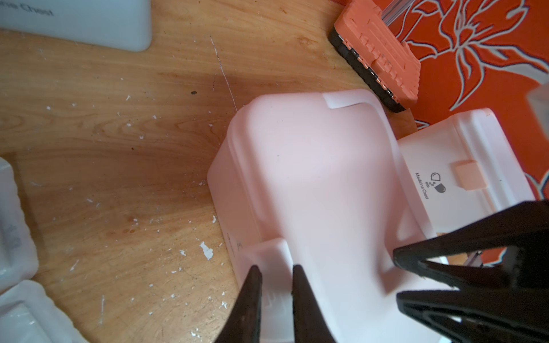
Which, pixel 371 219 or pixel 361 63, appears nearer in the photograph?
pixel 371 219

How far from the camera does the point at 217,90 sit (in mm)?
280

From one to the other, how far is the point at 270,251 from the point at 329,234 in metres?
0.041

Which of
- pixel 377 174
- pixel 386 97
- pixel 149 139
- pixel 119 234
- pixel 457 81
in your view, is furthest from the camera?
pixel 457 81

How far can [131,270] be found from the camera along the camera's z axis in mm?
184

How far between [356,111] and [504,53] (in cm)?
59.4

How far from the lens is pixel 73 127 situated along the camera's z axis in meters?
0.191

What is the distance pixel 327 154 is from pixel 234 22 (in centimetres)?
31.3

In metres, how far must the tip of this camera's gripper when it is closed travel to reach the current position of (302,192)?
0.047

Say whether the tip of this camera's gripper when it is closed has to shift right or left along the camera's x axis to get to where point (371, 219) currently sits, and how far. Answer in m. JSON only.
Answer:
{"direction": "right", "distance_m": 0.070}

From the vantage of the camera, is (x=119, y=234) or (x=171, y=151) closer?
(x=119, y=234)

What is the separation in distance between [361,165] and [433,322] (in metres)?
0.104

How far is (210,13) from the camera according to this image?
1.014ft

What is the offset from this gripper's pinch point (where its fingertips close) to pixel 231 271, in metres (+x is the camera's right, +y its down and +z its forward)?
(-0.054, 0.066, 0.131)

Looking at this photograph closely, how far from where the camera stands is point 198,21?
29.4cm

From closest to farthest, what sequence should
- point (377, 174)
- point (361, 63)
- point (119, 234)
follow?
point (377, 174) → point (119, 234) → point (361, 63)

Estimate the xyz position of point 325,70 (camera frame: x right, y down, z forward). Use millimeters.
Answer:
(105, -195, 419)

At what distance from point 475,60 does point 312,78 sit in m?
0.466

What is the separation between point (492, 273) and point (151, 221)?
0.924 feet

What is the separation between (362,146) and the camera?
157 millimetres

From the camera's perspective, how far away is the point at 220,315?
209mm

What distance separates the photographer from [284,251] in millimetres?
107

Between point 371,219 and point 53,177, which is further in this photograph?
point 53,177

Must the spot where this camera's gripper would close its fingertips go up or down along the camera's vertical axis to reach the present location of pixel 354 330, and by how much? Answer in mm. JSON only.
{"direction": "down", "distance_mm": 44}

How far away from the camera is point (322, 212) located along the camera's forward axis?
0.126m

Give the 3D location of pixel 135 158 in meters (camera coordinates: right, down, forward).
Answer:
(-0.155, -0.007, 0.209)

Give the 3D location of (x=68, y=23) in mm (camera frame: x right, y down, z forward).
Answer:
(-207, -133, 190)
